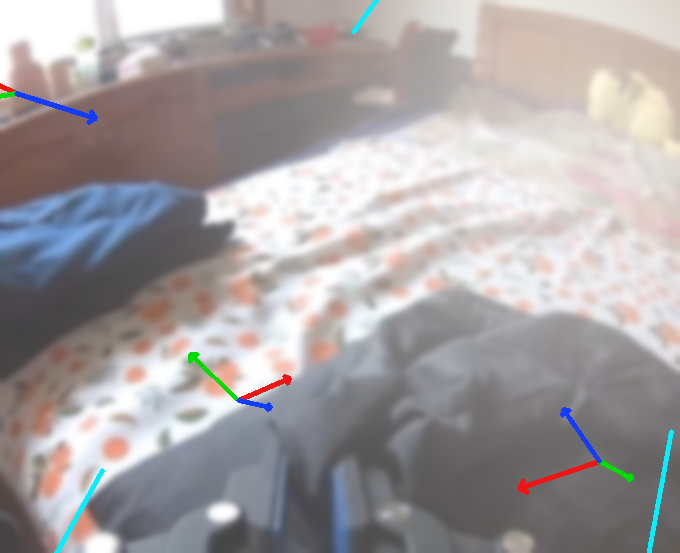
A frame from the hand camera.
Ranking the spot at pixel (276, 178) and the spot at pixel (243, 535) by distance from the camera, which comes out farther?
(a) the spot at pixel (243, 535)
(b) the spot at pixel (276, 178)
b

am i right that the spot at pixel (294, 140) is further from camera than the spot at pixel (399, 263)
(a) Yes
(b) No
a

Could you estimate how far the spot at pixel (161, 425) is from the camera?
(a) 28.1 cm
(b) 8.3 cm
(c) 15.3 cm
a

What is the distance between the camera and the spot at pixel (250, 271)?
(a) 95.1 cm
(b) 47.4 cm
b

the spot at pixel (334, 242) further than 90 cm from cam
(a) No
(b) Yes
a

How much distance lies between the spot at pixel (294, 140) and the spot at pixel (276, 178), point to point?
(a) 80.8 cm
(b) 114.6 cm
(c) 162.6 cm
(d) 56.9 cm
a

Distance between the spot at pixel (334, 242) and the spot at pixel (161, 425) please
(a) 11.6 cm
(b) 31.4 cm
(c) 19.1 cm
b

